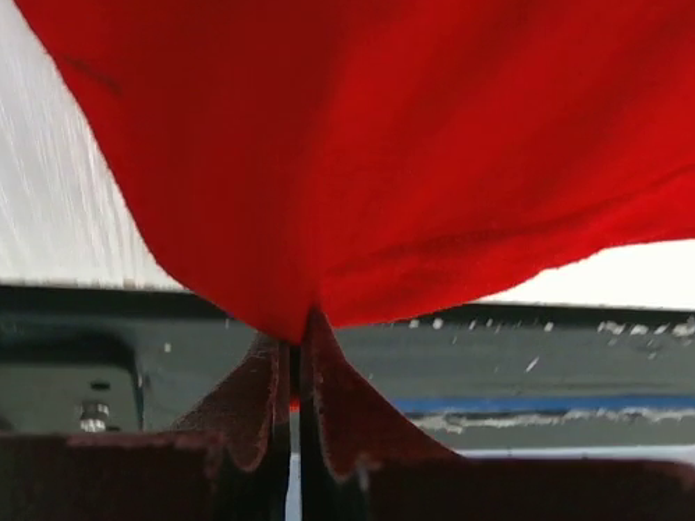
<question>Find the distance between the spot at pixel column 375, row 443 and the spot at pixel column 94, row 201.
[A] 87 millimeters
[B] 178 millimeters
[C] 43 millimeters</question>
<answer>A</answer>
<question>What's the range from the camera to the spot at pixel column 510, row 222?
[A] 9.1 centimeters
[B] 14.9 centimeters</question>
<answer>B</answer>
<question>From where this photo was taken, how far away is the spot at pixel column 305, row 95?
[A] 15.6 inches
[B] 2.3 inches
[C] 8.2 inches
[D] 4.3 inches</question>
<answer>D</answer>
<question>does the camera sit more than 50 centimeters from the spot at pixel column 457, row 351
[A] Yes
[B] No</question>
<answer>B</answer>
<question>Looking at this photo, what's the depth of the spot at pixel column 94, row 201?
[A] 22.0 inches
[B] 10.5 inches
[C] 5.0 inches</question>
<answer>C</answer>
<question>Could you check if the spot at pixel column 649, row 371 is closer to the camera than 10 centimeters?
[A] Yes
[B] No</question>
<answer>B</answer>
